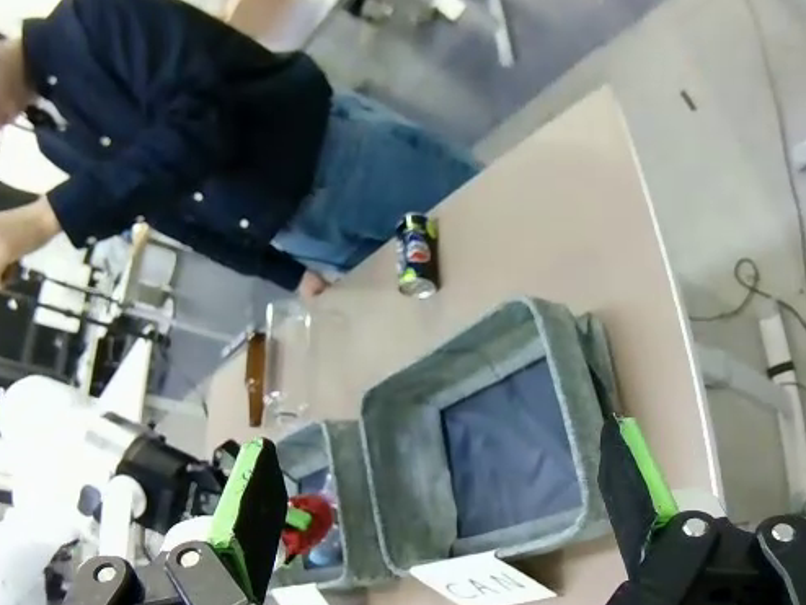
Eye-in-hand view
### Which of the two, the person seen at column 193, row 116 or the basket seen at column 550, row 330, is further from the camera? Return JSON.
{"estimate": "person"}

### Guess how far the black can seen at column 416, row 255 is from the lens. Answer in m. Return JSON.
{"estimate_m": 0.809}

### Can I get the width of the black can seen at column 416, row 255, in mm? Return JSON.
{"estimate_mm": 54}

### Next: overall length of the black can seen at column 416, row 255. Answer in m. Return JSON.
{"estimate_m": 0.119}

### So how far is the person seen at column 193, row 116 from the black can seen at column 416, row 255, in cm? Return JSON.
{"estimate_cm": 35.6}

